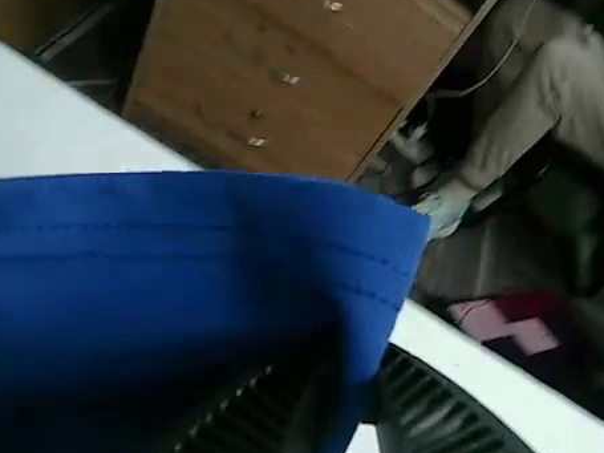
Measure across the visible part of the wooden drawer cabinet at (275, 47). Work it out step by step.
Physical span: about 60.8 cm
Edge pixels: (154, 9), (423, 94)
Apparent span = sqrt((423 - 154)^2 + (94 - 9)^2) = 282 px
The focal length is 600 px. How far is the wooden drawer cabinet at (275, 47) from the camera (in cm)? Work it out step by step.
Depth = focal length * physical span / apparent span = 600 * 60.8 / 282 = 129.4 cm
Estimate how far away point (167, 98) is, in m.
1.440
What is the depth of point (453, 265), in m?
1.805
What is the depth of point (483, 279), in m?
1.848
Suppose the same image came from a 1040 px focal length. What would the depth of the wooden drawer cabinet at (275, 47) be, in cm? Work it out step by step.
Depth = focal length * physical span / apparent span = 1040 * 60.8 / 282 = 224.2 cm
